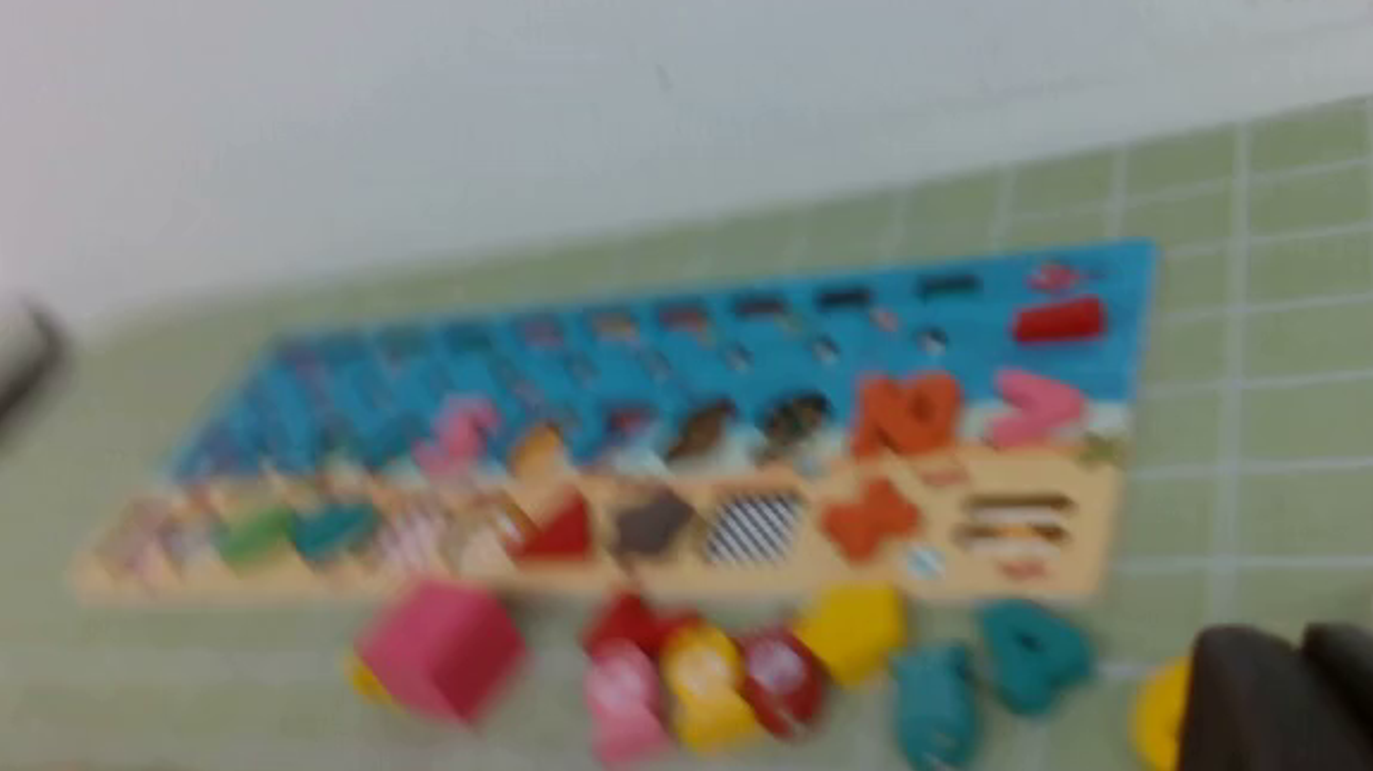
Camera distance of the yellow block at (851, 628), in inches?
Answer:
I'd estimate 16.5 inches.
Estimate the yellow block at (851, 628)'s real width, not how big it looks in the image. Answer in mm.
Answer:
Around 30 millimetres, I'd say.
